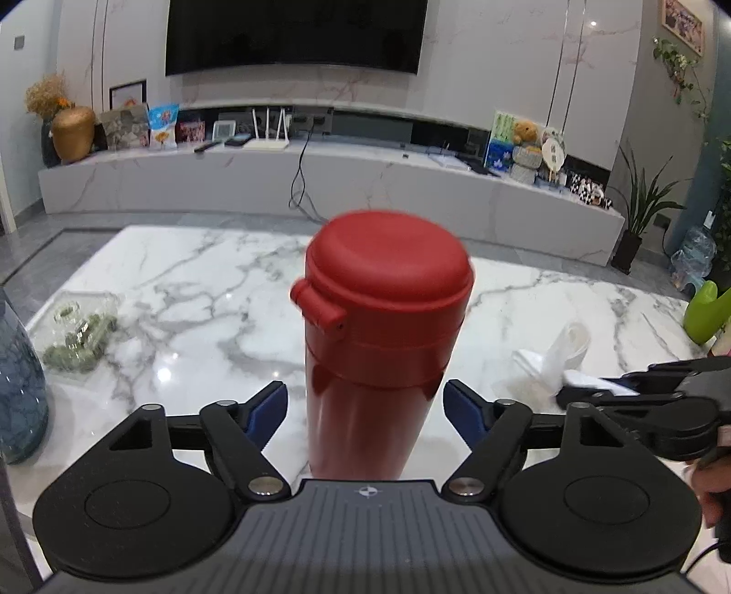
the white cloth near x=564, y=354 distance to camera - 217 mm.
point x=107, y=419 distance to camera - 202 mm.
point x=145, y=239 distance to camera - 424 mm.
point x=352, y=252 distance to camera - 100 mm.
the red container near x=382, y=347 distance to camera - 104 mm.
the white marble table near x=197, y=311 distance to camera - 318 mm.
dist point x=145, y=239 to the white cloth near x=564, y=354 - 534 mm.
